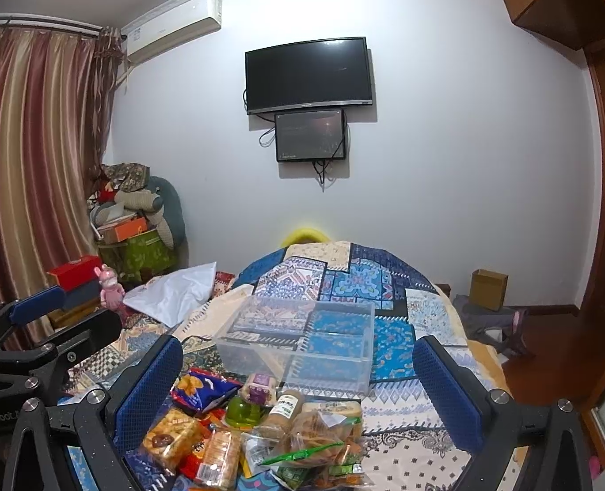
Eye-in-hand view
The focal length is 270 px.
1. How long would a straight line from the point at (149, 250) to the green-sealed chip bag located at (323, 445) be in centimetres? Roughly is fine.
approx. 172cm
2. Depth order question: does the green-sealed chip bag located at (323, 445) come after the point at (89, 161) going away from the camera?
no
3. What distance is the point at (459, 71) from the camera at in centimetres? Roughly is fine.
approx. 116cm
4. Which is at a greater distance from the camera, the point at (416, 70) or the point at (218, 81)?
the point at (218, 81)
